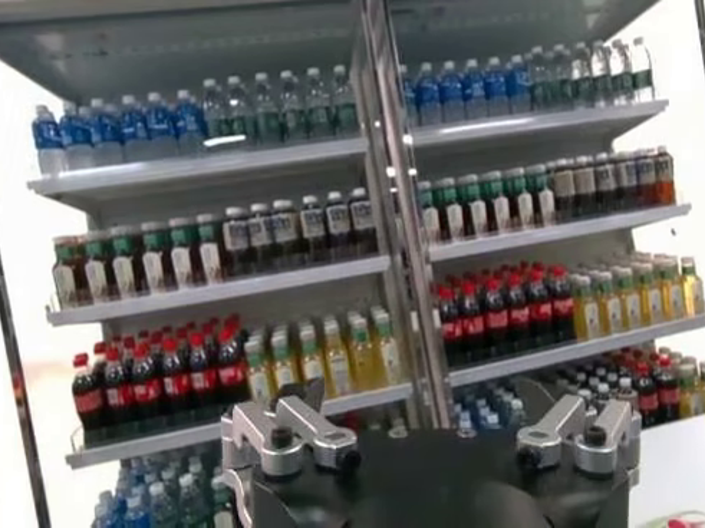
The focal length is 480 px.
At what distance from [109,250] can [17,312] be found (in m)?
0.759

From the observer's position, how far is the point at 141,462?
1451mm

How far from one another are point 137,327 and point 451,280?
1022 millimetres

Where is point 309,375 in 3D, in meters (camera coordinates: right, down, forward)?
(-0.112, 0.299, 1.282)

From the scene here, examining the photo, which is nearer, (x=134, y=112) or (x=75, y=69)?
(x=134, y=112)

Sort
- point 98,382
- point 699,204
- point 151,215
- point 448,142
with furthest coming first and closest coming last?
point 699,204 > point 151,215 > point 448,142 > point 98,382

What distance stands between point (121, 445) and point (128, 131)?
2.652 ft

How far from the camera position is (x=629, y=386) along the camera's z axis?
1.340m

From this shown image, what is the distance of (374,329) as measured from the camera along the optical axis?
133.7 centimetres

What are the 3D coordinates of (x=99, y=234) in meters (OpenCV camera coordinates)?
(-0.656, -0.076, 1.293)

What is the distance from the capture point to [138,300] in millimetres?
1247

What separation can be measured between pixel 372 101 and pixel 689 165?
159.2cm

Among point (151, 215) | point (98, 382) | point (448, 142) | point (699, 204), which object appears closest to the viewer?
point (98, 382)

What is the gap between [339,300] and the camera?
1609 millimetres

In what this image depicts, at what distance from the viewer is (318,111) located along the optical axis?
134.4cm

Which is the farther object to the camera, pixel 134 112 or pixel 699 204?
pixel 699 204

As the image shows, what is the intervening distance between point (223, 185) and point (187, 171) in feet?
0.819

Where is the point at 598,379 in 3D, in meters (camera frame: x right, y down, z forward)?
(0.768, 0.361, 1.407)

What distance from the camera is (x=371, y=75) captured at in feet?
3.995

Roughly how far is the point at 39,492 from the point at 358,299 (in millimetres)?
970

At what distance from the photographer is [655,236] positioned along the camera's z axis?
5.672 ft

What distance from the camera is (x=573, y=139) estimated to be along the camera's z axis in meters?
1.677

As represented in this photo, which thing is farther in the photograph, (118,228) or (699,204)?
(699,204)
